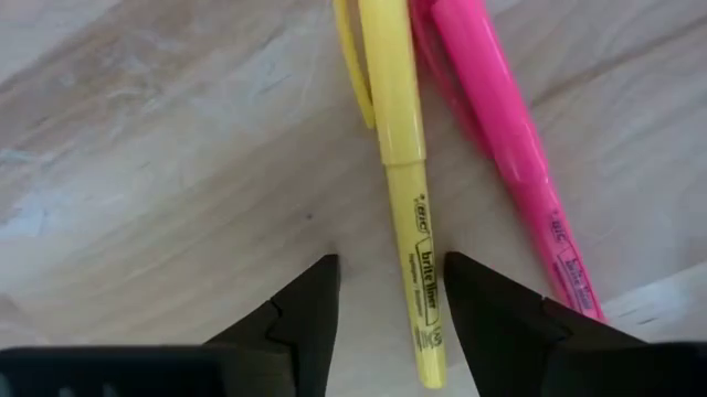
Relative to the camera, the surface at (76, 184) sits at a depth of 90 millimeters.
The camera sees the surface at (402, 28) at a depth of 73 millimeters.
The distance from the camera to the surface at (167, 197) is 90 millimeters.
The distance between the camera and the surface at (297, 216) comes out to 89 millimeters.
